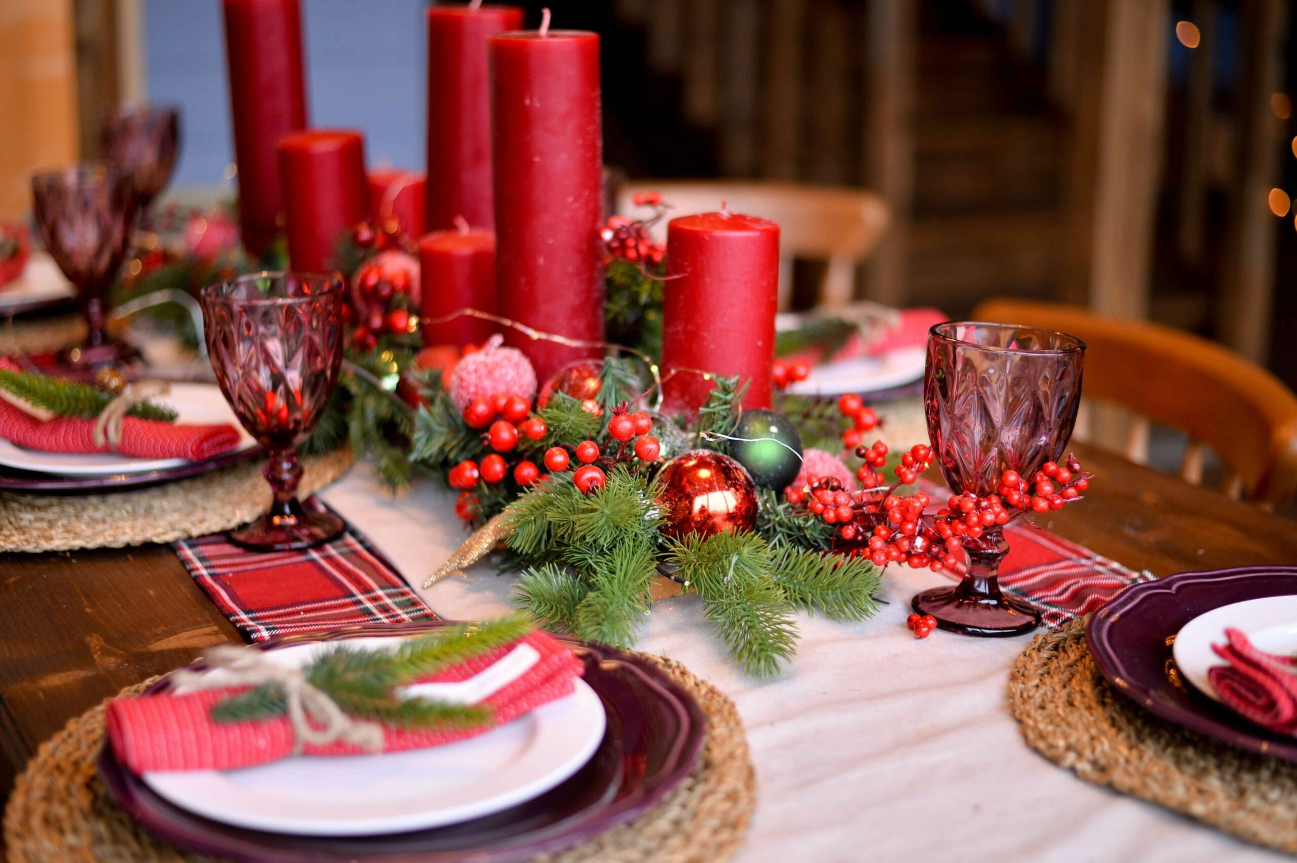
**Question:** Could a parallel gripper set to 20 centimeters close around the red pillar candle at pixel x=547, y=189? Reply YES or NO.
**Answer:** YES

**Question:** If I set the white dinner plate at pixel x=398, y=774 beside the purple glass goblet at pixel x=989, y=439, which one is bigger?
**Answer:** the white dinner plate

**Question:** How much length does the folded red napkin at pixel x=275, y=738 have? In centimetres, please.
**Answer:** about 21.5 centimeters

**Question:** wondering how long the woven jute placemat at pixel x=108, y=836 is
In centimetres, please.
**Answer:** about 34.4 centimeters

